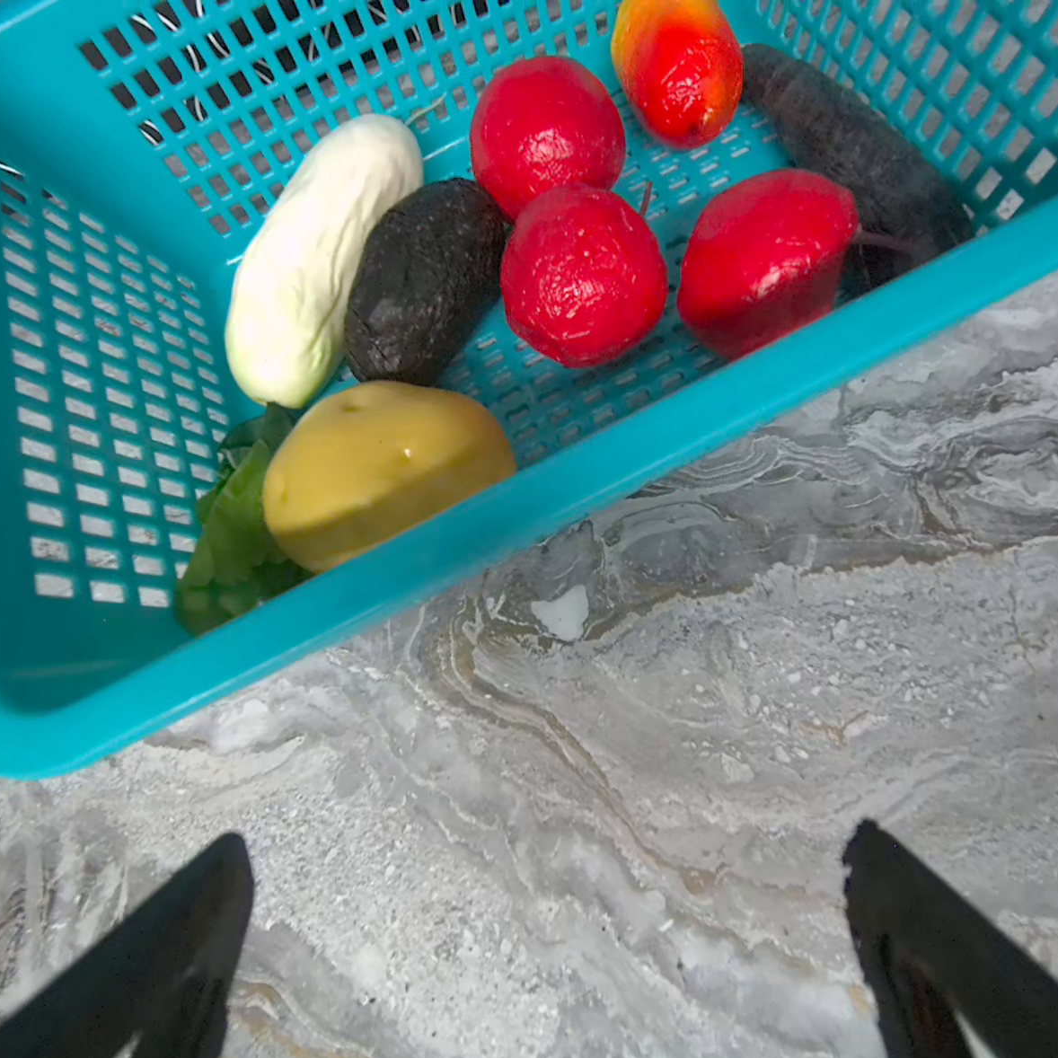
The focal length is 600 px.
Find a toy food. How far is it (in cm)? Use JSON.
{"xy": [548, 131], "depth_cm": 22.1}
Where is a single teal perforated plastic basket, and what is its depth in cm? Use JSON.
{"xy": [29, 710], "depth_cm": 13.1}
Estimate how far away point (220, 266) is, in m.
0.292
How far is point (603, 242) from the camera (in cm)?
19.7
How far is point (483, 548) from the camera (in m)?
0.121
